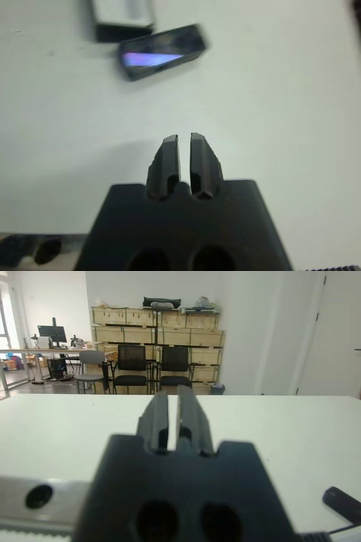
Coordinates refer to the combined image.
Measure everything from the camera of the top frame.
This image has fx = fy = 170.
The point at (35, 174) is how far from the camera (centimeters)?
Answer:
approx. 11.6 cm
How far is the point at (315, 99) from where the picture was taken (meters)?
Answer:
approx. 0.279 m
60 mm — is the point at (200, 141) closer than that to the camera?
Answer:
no
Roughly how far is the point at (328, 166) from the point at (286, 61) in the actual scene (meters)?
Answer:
approx. 0.186 m
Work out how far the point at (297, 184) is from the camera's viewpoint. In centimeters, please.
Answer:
approx. 23.7 cm
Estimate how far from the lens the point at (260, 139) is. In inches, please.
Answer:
approx. 8.5 in
